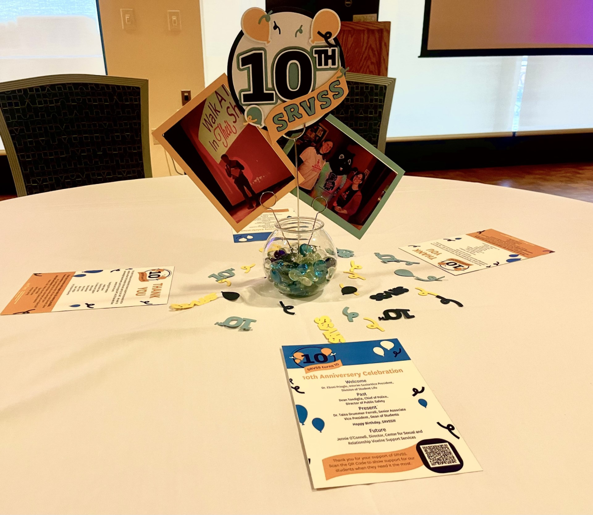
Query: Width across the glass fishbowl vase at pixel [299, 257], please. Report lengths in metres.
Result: About 0.100 metres
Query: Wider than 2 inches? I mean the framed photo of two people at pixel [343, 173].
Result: Yep
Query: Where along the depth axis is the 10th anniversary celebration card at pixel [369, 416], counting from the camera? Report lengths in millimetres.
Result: About 671 millimetres
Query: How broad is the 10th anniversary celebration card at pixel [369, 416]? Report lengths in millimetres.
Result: About 151 millimetres
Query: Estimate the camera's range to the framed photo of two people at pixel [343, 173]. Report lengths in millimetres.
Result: About 898 millimetres
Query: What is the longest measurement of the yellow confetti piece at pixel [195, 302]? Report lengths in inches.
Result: About 2.3 inches
